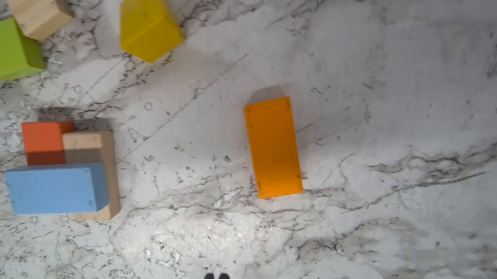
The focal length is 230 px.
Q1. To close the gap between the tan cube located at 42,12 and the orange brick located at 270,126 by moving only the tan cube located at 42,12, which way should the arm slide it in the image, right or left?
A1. right

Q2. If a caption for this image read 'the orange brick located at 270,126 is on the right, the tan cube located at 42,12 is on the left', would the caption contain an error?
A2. no

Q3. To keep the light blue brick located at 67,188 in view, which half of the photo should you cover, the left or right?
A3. right

